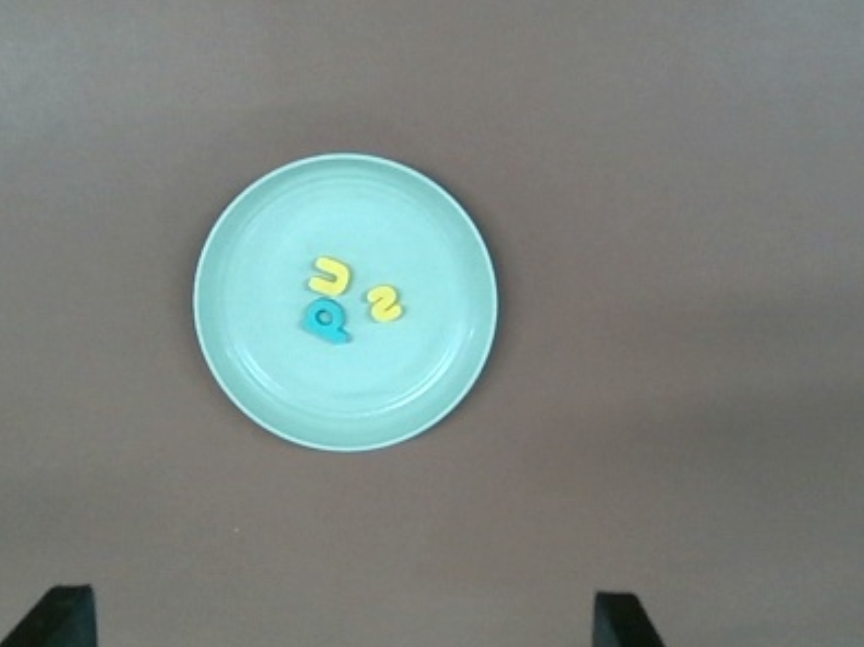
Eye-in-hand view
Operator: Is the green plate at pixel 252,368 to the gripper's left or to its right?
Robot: left
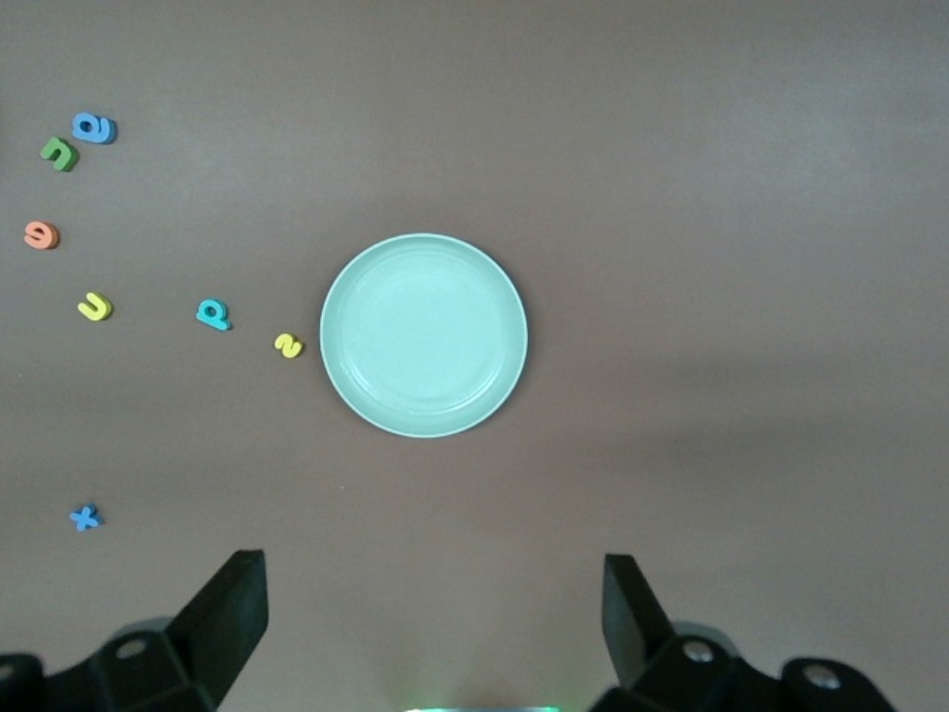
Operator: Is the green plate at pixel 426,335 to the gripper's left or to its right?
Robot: left
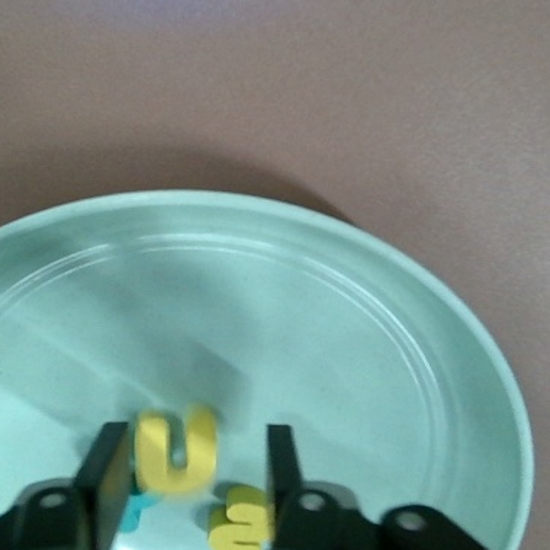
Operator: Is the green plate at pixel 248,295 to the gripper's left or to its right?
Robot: right
